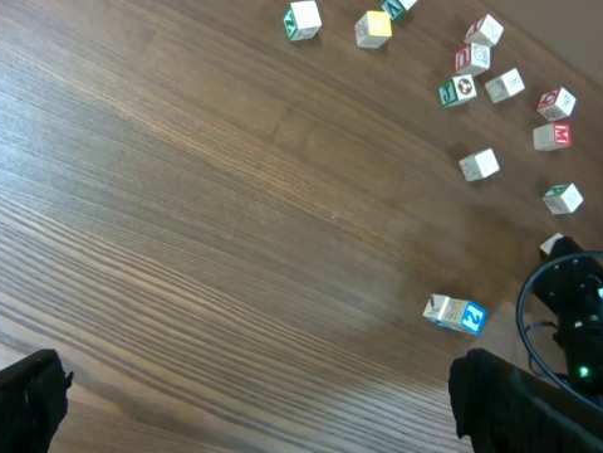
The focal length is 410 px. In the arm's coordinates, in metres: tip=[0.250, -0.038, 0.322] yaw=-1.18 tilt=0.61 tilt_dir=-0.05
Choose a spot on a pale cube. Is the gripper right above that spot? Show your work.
Pale cube: pixel (302, 19)
Going straight down, the gripper lands at: (168, 288)
Offset right in the image ≈ 0.134 m
Offset up in the image ≈ 0.297 m
Image right, in the arm's axes = (cos(yaw), sin(yaw)) = (cos(-1.18), sin(-1.18)) = (0.381, -0.925)
Image up, in the arm's axes = (-sin(yaw), cos(yaw)) = (0.925, 0.381)
Move = offset right × image right + offset up × image up = 0.134 × (0.381, -0.925) + 0.297 × (0.925, 0.381) = (0.326, -0.011) m
New position = tip + move = (0.250, -0.038) + (0.326, -0.011) = (0.576, -0.049) m
Distance to move = √(0.326² + (-0.011)²) = 0.326 m
Lined up (within 0.02 m)? 0.326 ≥ 0.02, so no
